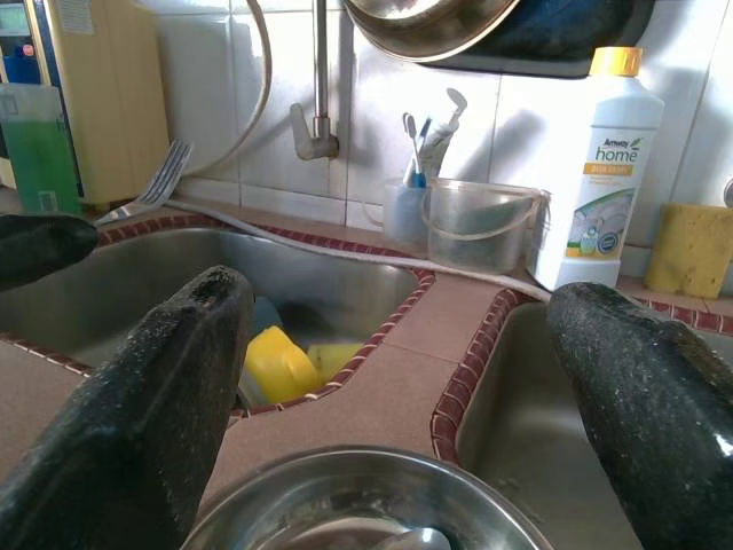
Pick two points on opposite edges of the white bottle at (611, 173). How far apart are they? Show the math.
Real size ≈ 6.8 cm
Edges: (569, 162), (641, 182)
Apparent size = √((641 - 569)² + (182 - 162)²) = 75 px
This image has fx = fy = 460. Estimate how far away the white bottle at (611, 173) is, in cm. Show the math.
Distance = focal length × real size / apparent size = 460 × 6.8 / 75 = 41.7 cm
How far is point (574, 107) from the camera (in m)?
0.413
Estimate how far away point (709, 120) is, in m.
0.439
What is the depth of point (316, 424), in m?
0.267
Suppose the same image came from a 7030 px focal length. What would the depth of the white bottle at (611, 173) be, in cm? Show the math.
Distance = focal length × real size / apparent size = 7030 × 6.8 / 75 = 637.4 cm
